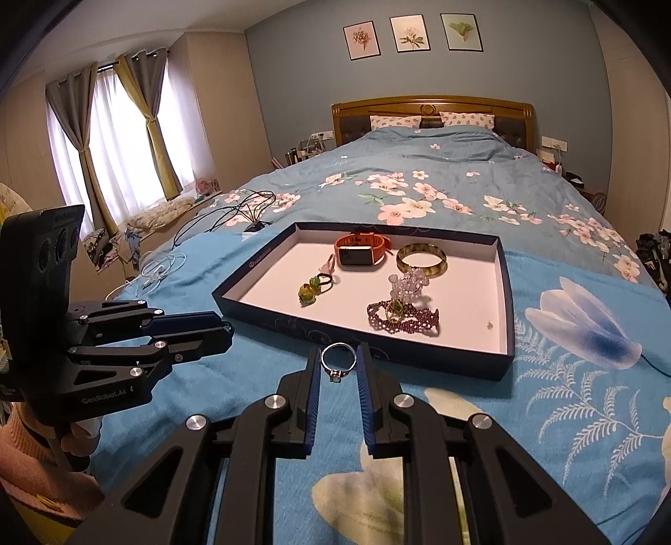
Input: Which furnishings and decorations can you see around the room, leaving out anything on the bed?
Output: Bed with wooden headboard, curtains, three framed pictures
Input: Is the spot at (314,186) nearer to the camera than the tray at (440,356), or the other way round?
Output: tray at (440,356)
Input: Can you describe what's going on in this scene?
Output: A gripper holds up a silver-colored ring in a bedroom, above a bed with floral blue covers. Behind the ring, a shallow dark-rimmed box holds several accessories, and a second gripper is visible on the left. Daylight comes through a curtained window, and three framed plant pictures hang on the far wall.
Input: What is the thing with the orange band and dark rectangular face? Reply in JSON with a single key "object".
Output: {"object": "smartwatch"}
